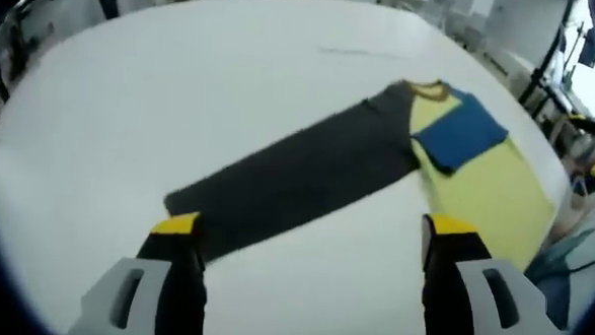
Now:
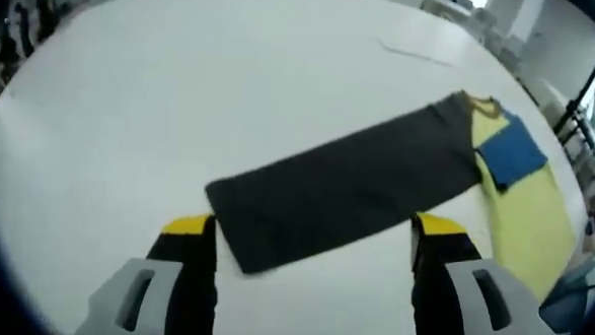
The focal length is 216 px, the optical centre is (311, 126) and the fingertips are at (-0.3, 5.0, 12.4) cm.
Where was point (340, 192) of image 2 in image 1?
[273, 190]
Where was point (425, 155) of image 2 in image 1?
[355, 150]
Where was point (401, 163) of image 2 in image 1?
[330, 160]
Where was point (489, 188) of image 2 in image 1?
[428, 173]
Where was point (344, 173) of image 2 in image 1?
[276, 173]
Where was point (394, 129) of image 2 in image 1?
[326, 128]
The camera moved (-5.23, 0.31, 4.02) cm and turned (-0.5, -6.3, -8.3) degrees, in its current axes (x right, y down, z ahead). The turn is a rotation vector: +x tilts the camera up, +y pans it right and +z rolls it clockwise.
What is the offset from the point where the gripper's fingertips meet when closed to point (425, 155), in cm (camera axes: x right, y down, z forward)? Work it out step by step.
Same point in image 1: (355, 150)
Lens distortion: too large to triangulate
Depth by eye ≈ 23.5 cm
Right of the camera ≈ 13.8 cm
Down from the camera ≈ 3.6 cm
From the fingertips = (right, down, depth) − fingertips = (13.8, 3.6, 23.5) − (-0.3, 5.0, 12.4) = (14.1, -1.4, 11.1) cm
Between the fingers? no
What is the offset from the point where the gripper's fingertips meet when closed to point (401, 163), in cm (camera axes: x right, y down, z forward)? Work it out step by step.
Same point in image 1: (330, 160)
Lens distortion: too large to triangulate
Depth by eye ≈ 22.1 cm
Right of the camera ≈ 10.0 cm
Down from the camera ≈ 4.2 cm
From the fingertips = (right, down, depth) − fingertips = (10.0, 4.2, 22.1) − (-0.3, 5.0, 12.4) = (10.3, -0.8, 9.7) cm
Between the fingers? no
